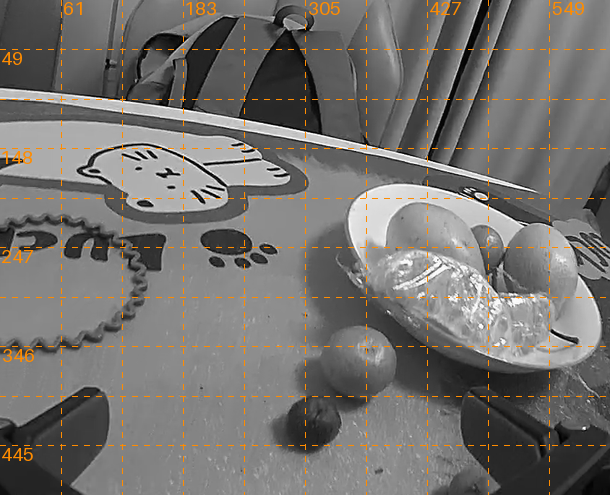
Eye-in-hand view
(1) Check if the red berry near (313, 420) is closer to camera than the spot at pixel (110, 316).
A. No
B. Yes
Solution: B. Yes
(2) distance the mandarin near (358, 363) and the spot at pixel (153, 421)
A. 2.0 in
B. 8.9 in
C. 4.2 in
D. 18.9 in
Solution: C. 4.2 in
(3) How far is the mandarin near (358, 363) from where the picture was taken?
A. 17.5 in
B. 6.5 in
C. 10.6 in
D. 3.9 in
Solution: C. 10.6 in
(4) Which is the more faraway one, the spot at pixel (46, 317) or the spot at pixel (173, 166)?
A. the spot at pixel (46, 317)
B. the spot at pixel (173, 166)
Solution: B. the spot at pixel (173, 166)
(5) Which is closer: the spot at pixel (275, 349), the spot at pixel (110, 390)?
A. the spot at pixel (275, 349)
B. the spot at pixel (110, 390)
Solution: B. the spot at pixel (110, 390)
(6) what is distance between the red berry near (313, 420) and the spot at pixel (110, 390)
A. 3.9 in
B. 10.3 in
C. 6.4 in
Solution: A. 3.9 in
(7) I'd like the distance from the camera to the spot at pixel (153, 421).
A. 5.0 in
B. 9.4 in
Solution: B. 9.4 in
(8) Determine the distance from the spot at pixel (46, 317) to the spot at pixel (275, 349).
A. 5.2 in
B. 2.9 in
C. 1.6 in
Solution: A. 5.2 in
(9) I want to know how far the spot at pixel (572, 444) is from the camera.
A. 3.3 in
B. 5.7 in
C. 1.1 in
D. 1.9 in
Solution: A. 3.3 in
